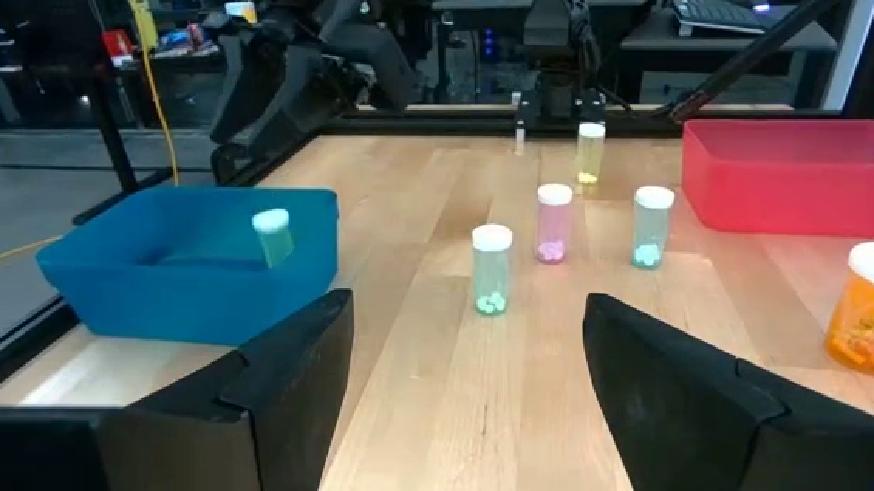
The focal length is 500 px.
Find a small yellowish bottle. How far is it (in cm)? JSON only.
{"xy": [591, 129], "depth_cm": 54.1}
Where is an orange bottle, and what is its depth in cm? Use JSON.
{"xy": [873, 324], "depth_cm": 28.2}
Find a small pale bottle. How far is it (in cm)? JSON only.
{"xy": [271, 222], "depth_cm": 37.4}
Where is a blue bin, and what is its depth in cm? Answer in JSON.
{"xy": [158, 271], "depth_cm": 31.5}
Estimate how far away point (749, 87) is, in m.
1.091
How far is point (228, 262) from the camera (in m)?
0.438
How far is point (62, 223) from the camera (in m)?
2.602
